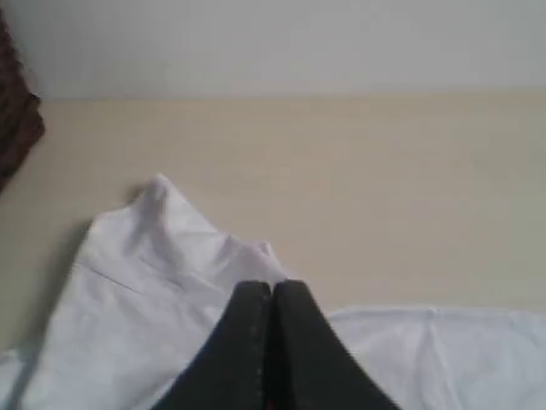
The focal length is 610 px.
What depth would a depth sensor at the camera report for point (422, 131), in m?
Around 0.622 metres.
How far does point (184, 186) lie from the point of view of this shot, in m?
Estimated at 0.580 metres.
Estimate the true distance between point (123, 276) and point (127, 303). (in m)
Approximately 0.028 metres.
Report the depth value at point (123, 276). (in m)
The depth is 0.502 metres.
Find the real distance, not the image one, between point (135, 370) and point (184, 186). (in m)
Just about 0.192 metres.
